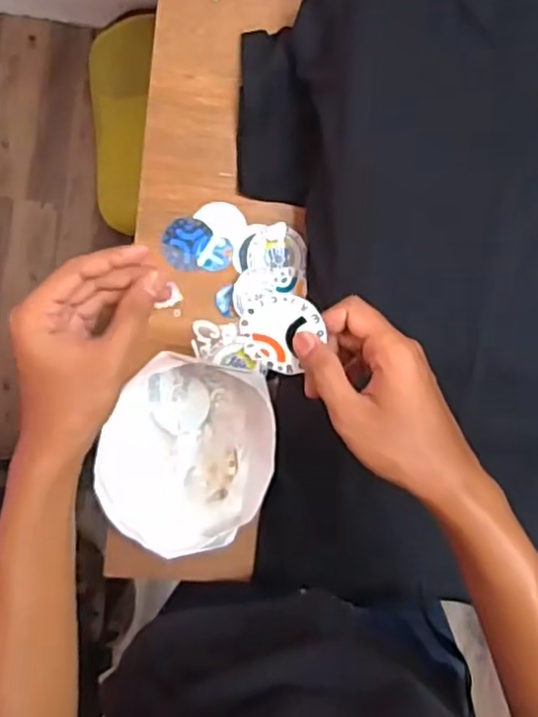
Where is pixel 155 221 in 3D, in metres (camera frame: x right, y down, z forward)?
(-0.119, -0.145, 0.690)

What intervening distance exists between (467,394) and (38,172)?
1180mm

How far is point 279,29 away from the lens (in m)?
0.696

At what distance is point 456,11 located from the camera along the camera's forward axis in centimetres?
61.5

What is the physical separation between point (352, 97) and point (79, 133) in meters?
0.998

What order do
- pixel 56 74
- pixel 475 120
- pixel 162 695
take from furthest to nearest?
1. pixel 56 74
2. pixel 475 120
3. pixel 162 695

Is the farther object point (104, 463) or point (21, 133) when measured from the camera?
point (21, 133)

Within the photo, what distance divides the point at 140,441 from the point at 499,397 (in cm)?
36.8

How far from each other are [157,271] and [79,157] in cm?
113.6

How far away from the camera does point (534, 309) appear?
2.138 ft

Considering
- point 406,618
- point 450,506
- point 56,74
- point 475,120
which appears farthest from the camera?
point 56,74

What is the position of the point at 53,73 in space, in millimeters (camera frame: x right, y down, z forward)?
(-476, -633, 1445)

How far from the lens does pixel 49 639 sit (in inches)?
16.84

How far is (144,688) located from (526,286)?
0.499m

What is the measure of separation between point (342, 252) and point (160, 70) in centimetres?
28.4

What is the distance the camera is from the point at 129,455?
669 millimetres

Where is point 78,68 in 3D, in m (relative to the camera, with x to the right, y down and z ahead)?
(-0.420, -0.642, 1.438)

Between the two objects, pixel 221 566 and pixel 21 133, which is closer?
pixel 221 566

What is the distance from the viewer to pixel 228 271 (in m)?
0.696

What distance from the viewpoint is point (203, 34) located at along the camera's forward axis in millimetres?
694

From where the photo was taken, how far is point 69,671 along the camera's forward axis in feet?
1.441

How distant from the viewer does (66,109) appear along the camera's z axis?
144.9 cm
